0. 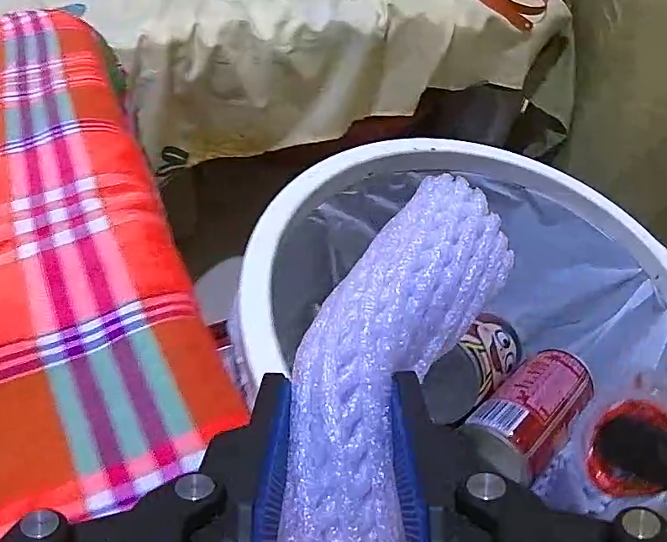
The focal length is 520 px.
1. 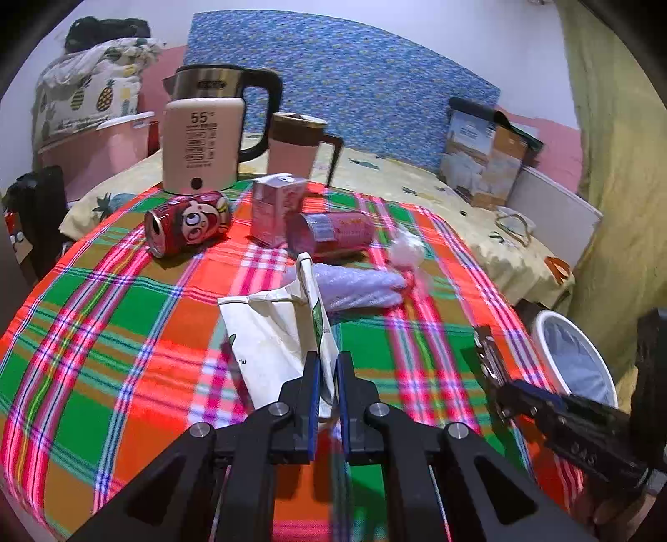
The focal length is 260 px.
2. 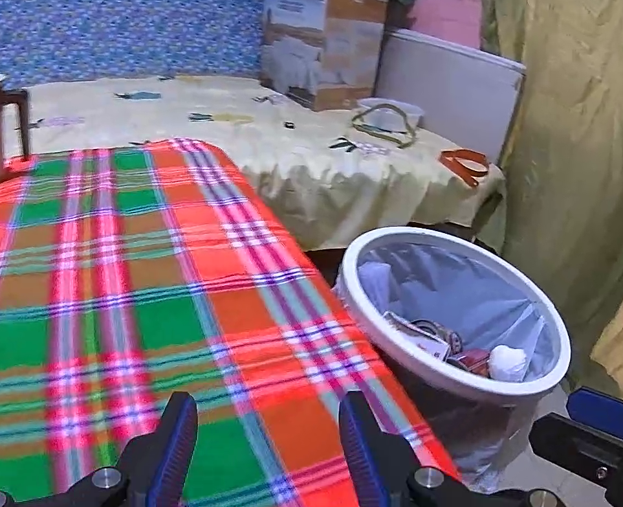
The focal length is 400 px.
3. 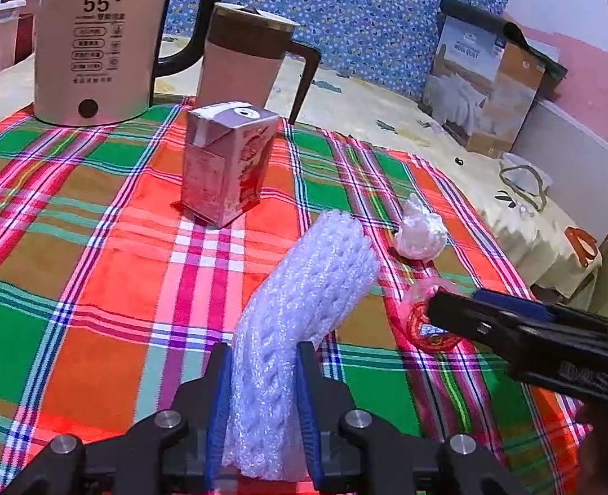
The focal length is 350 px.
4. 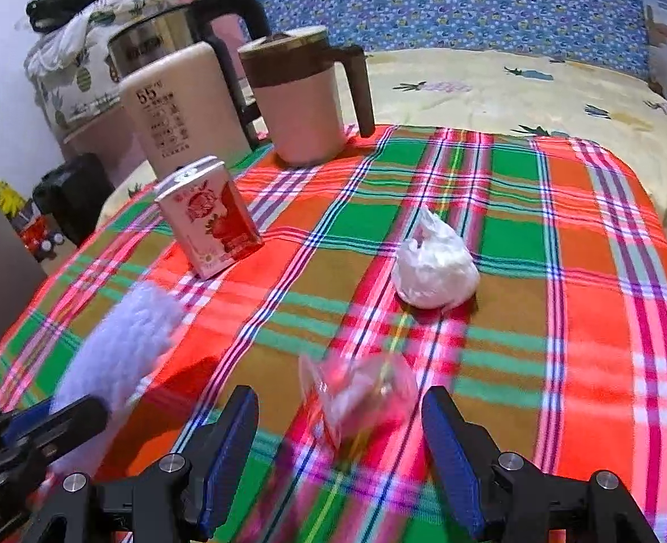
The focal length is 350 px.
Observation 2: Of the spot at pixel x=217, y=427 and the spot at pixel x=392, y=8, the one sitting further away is the spot at pixel x=392, y=8.
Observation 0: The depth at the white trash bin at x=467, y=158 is 29.8 cm.
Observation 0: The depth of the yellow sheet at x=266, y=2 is 61.5 cm.
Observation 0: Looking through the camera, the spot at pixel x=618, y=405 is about 15.1 cm away.
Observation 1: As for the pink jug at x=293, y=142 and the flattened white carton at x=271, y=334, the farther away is the pink jug.
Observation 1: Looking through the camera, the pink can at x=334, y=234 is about 24.4 cm away.
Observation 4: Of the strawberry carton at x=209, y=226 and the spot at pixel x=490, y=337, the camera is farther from the strawberry carton at x=209, y=226.
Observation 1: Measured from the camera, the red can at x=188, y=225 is 20.5 cm away.
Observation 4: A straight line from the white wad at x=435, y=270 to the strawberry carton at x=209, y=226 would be 15.0 cm long.
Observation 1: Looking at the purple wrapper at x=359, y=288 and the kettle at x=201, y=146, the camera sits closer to the purple wrapper.
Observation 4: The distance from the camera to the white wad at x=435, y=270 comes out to 15.8 cm.
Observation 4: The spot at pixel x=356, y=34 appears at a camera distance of 114.2 cm.
